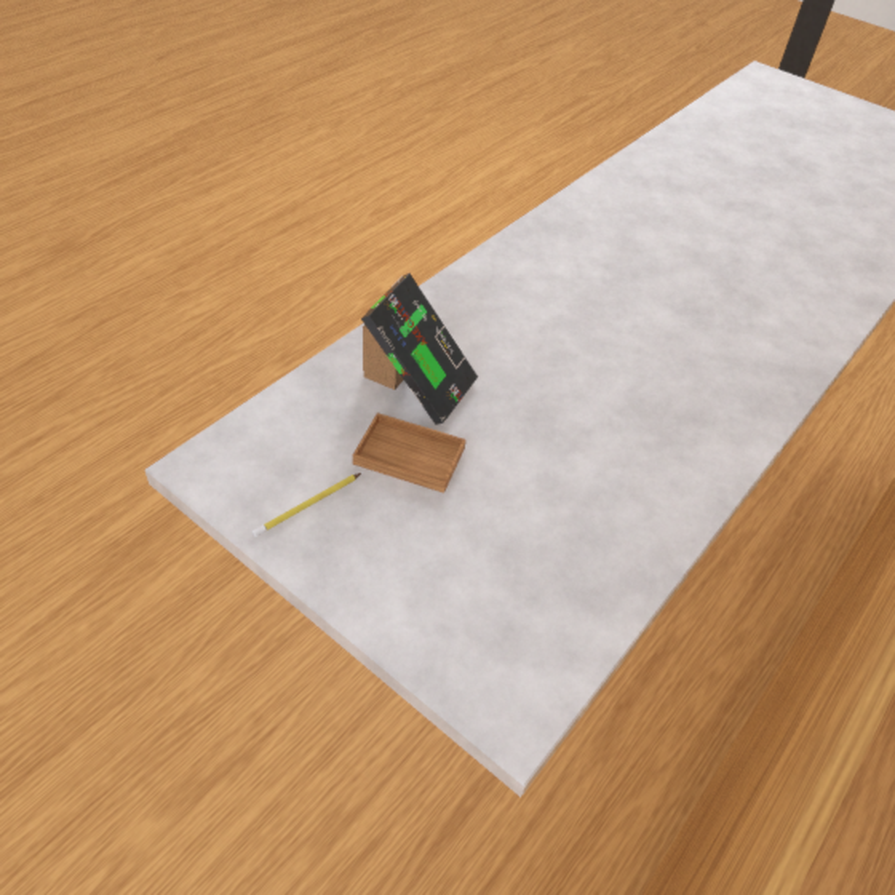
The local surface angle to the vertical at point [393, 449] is 90 deg.
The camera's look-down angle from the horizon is 48 deg.
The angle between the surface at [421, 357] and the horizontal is 49 deg.
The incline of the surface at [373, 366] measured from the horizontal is 90 deg.
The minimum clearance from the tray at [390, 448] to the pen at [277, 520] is 0.9 centimeters.
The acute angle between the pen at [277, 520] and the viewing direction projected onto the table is 46 deg.
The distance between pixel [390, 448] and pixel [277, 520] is 16.4 centimeters.
